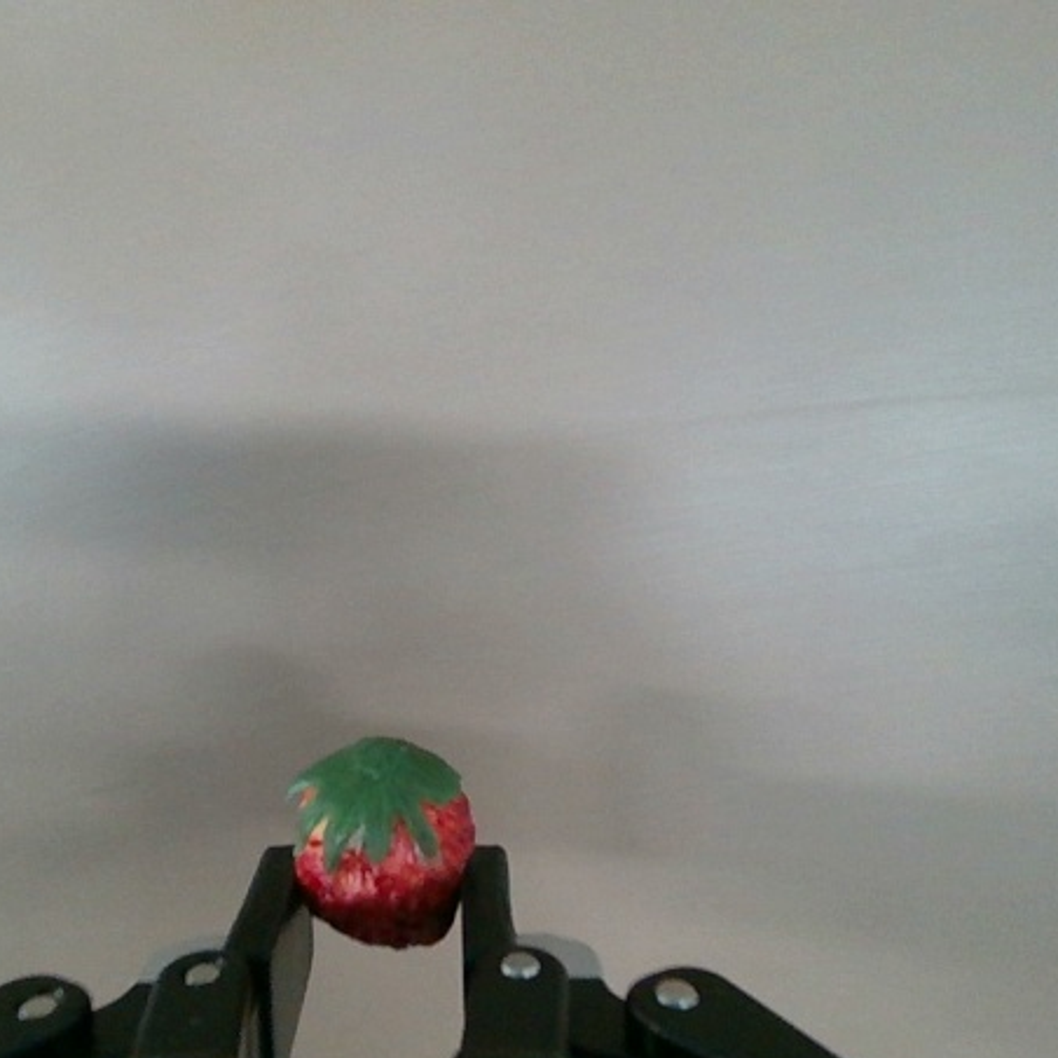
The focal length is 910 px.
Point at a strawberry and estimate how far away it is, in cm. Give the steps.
Position in the image: (382, 806)
Edges: (374, 737), (393, 947)
Size in the image = √((393 − 374)² + (947 − 737)²) = 211 px
True size ≈ 3.4 cm
Depth = focal length × true size / size in the image = 910 × 3.4 / 211 = 14.7 cm
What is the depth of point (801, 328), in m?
0.22
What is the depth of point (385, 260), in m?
0.23
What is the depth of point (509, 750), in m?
0.23
